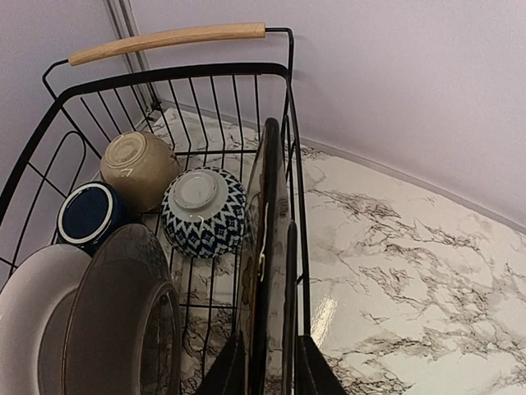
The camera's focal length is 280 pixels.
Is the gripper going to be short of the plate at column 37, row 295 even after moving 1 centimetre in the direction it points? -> yes
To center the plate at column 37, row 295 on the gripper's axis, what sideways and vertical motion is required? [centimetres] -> left by 15.9 centimetres, then down by 2.8 centimetres
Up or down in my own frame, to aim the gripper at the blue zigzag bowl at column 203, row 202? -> down
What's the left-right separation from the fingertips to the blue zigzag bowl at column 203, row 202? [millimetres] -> left by 69 millimetres
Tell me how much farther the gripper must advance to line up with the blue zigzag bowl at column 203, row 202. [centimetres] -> ~19.6 centimetres
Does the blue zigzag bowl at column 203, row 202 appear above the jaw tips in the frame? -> yes
